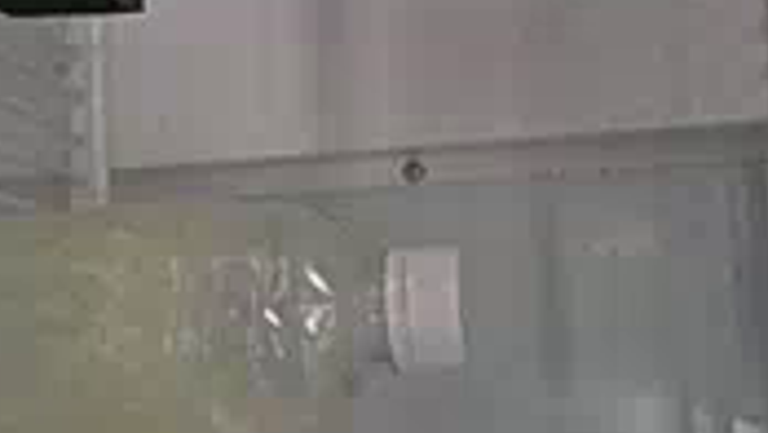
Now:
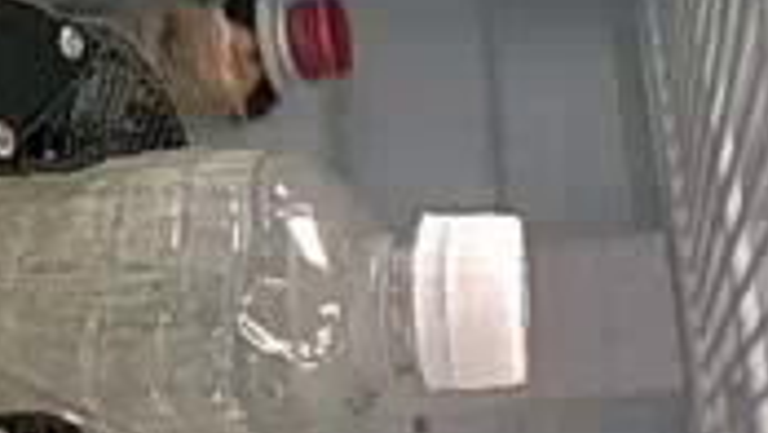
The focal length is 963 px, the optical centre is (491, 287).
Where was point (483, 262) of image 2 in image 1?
moved
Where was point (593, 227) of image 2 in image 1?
out of view
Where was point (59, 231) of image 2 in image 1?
moved
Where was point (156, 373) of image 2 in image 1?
moved
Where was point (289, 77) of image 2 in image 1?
out of view
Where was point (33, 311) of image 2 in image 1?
moved
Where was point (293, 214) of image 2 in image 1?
moved
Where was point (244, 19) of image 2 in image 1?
out of view
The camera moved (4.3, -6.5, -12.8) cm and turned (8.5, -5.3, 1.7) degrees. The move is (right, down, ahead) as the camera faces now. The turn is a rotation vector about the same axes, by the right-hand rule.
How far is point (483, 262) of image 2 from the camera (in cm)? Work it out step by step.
In image 1: it moved, so can't triangulate
Depth by eye ≈ 16.0 cm
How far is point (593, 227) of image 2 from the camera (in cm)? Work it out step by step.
In image 1: out of view, so can't triangulate
Depth by eye ≈ 54.1 cm
